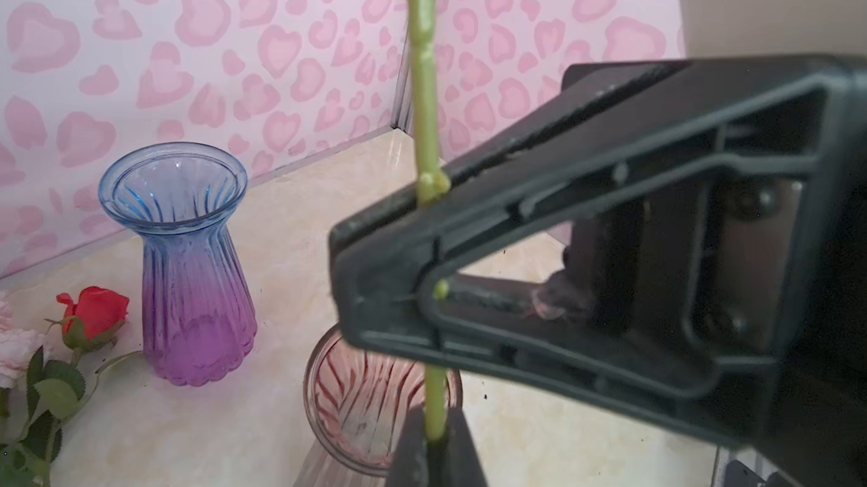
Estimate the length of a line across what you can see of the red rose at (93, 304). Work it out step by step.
Real size ~ 4.6 cm
Edges: (85, 289), (108, 330)
Apparent size = sqrt((108 - 85)**2 + (330 - 289)**2) = 47 px
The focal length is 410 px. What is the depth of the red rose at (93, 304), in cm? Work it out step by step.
Distance from the camera = focal length * real size / apparent size = 410 * 4.6 / 47 = 40.1 cm
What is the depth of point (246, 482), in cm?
37.6
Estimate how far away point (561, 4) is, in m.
0.659
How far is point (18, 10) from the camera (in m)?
0.384
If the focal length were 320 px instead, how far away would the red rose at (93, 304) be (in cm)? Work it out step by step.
Distance from the camera = focal length * real size / apparent size = 320 * 4.6 / 47 = 31.3 cm
